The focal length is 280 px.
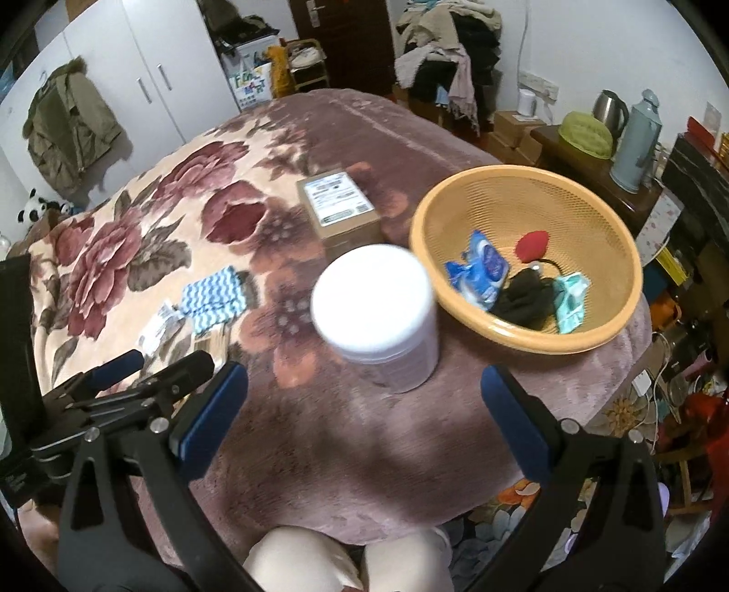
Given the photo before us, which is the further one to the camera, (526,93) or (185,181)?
(526,93)

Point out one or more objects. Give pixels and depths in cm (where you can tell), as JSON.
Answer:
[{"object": "blue wipes packet", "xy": [479, 269], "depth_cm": 28.5}, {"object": "teal tissue packet", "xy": [570, 303], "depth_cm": 26.1}, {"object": "yellow mesh basket", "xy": [588, 346]}, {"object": "red puff", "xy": [531, 244], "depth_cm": 33.9}]

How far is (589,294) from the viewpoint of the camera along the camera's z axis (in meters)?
0.274

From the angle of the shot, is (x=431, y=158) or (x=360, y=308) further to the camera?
(x=431, y=158)

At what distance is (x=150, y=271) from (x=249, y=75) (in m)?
1.456

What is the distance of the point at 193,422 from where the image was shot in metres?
0.068

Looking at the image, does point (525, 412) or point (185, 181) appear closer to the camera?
point (525, 412)

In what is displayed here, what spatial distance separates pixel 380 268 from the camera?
0.225m

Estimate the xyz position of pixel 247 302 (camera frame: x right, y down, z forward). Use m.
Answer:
(-0.174, 0.018, 0.410)

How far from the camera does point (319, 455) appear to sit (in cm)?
26.2

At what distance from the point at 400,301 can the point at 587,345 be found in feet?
0.543

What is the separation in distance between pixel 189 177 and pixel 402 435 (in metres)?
0.935

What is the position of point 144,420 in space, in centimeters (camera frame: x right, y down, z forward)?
(-8.8, 5.3, 8.0)

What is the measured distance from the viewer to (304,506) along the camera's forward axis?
22.9cm

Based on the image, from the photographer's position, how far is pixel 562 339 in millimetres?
180

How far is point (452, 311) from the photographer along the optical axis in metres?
0.230

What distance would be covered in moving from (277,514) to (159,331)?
331 mm

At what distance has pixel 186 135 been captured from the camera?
1282 mm
